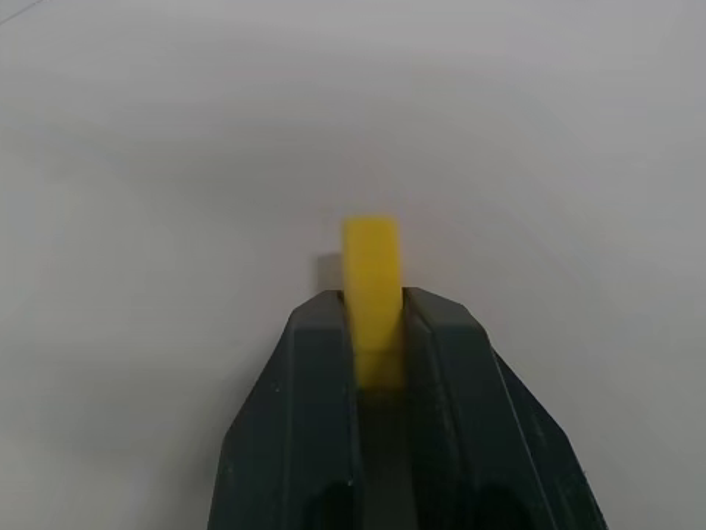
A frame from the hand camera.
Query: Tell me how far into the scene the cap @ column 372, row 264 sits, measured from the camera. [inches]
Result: The cap @ column 372, row 264 sits about 3.6in away.
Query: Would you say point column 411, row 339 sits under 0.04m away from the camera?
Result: no
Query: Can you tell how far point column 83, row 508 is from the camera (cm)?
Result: Depth: 8.1cm.
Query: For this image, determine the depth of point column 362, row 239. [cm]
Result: It's about 9.5cm away.
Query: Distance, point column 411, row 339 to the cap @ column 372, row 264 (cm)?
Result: 1.5cm
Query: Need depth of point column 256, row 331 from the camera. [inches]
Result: Approximately 3.8in.
